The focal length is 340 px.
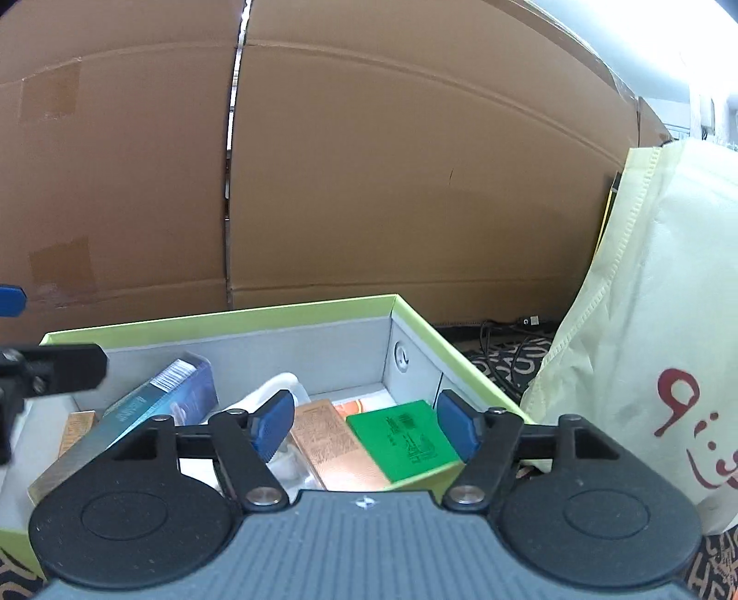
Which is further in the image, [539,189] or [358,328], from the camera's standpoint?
[539,189]

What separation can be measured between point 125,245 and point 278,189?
0.140 meters

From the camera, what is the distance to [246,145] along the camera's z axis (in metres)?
0.244

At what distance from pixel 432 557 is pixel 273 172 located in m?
0.278

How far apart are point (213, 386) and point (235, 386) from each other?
0.80 inches

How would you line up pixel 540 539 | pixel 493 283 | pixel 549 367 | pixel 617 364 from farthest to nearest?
pixel 493 283 → pixel 549 367 → pixel 617 364 → pixel 540 539

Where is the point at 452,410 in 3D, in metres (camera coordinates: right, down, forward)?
(0.031, 0.034, 0.108)

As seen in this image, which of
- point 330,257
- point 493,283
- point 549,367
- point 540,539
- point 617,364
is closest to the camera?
point 540,539

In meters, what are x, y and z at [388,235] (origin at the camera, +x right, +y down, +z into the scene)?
(0.028, -0.070, 0.325)

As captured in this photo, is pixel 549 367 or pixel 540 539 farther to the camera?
pixel 549 367

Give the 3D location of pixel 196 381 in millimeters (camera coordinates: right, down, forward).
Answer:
(-105, 47, 201)

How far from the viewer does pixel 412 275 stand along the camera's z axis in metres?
0.354

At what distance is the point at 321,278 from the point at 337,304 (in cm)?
7.8

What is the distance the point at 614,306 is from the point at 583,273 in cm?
35.5

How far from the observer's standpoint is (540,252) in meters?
0.417

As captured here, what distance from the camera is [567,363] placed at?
0.728 ft

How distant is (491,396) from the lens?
16.8 cm

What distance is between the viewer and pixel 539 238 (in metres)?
0.406

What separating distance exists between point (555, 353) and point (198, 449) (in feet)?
0.854

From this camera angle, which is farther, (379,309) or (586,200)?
(586,200)

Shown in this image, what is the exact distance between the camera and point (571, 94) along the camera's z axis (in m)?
0.334

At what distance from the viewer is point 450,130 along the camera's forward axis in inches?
11.81

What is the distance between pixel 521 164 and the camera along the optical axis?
1.142 ft
